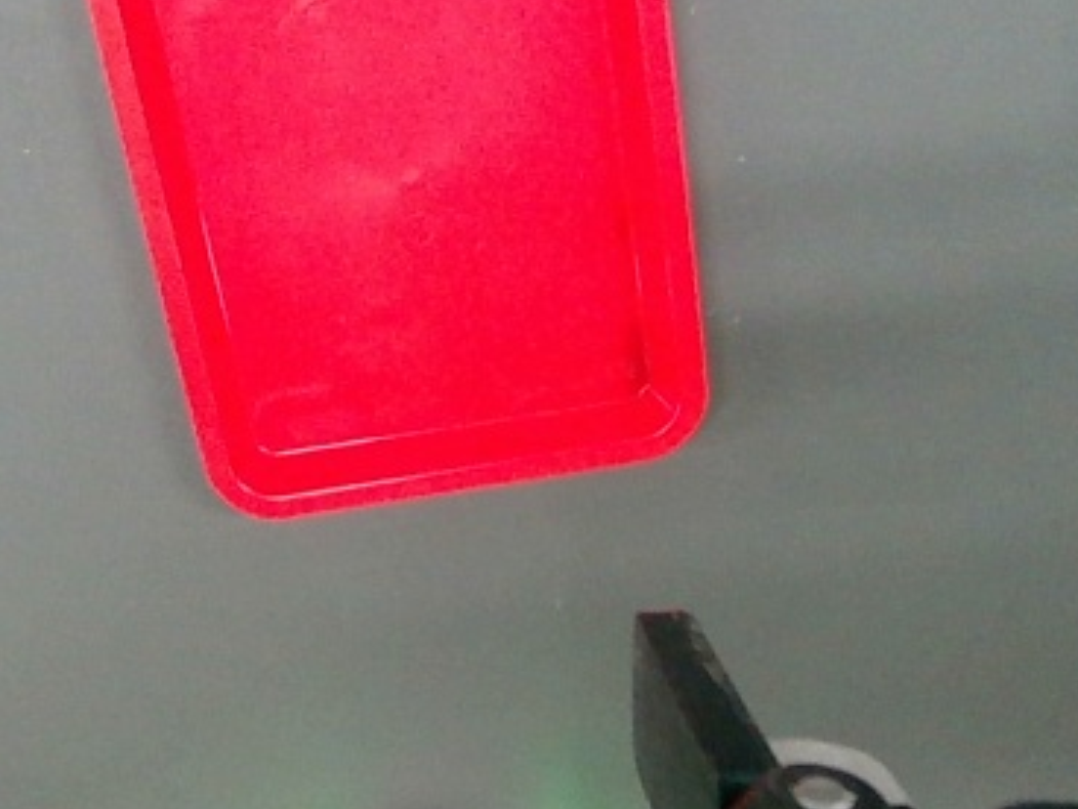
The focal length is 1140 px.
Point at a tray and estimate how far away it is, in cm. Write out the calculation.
Location: (388, 36)
Endpoints: (138, 206), (677, 110)
Apparent size = √((677 − 138)² + (206 − 110)²) = 547 px
Actual size ≈ 26.8 cm
Depth = focal length × actual size ÷ apparent size = 1140 × 26.8 ÷ 547 = 55.9 cm
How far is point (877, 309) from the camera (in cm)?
59.7
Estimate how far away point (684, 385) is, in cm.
59.1
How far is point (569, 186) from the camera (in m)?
0.578
